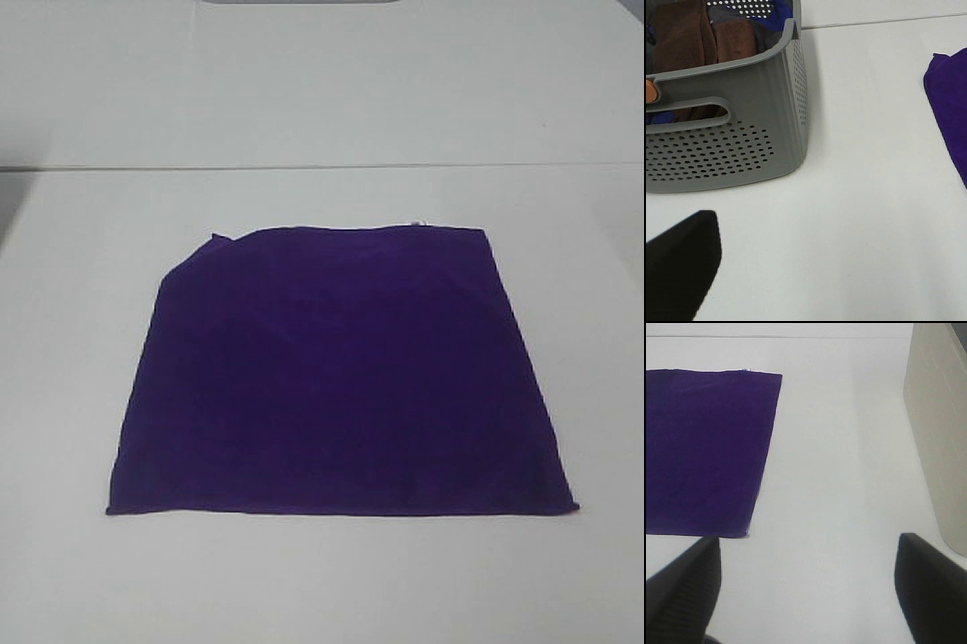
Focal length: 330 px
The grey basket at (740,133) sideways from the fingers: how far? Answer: 0.118m left
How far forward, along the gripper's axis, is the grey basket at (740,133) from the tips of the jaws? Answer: around 0.240m
